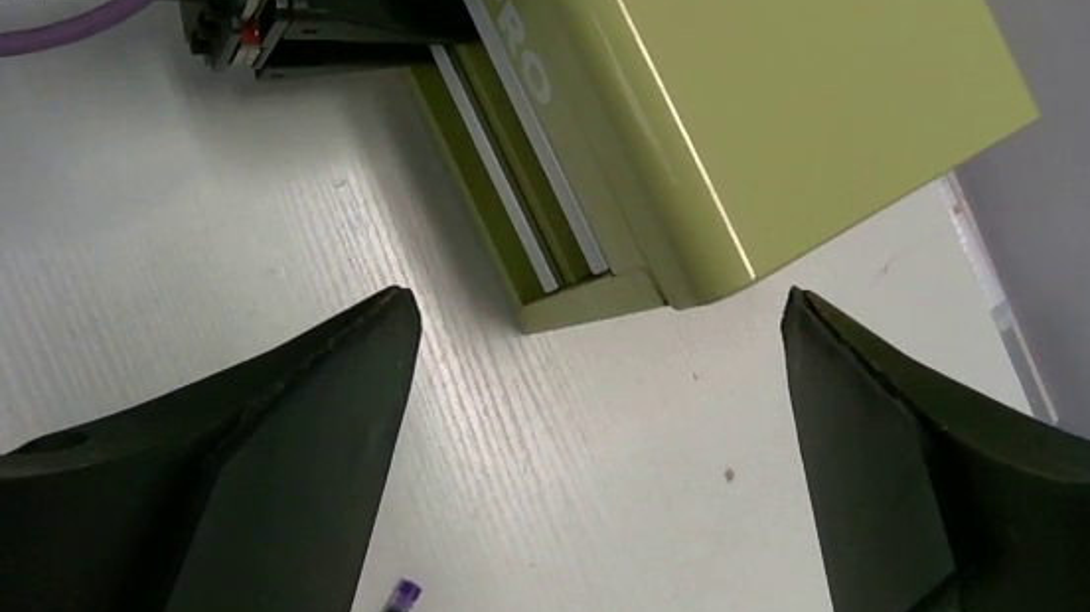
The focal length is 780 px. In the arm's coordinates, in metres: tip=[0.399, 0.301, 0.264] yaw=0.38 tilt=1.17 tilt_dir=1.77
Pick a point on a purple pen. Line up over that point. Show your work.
Purple pen: at (405, 595)
Where the gripper would land: (425, 371)
Offset right in the image: about -0.002 m
Offset up in the image: about -0.099 m
Image right, in the arm's axes = (cos(yaw), sin(yaw)) = (cos(0.38), sin(0.38)) = (0.929, 0.371)
Image up, in the arm's axes = (-sin(yaw), cos(yaw)) = (-0.371, 0.929)
Move = offset right * image right + offset up * image up = -0.002 * (0.929, 0.371) + (-0.099) * (-0.371, 0.929) = (0.035, -0.093) m
Goal = tip + move = (0.399, 0.301) + (0.035, -0.093) = (0.434, 0.208) m
Distance to move = sqrt(0.035^2 + (-0.093)^2) = 0.099 m
Already lined up (within 0.02 m)? 0.099 >= 0.02, so no
